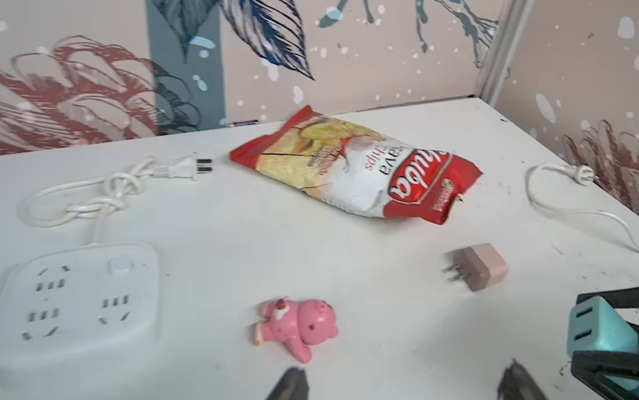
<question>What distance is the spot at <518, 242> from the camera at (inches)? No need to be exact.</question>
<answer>19 inches.</answer>
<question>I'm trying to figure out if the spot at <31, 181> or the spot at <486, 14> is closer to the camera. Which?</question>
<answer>The spot at <31, 181>.</answer>
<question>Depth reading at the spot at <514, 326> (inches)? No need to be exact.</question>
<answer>16 inches.</answer>
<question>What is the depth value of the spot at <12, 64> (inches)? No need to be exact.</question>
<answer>19 inches.</answer>
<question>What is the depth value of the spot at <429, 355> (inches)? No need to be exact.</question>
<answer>15 inches.</answer>
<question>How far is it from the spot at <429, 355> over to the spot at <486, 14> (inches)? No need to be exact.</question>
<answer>25 inches.</answer>
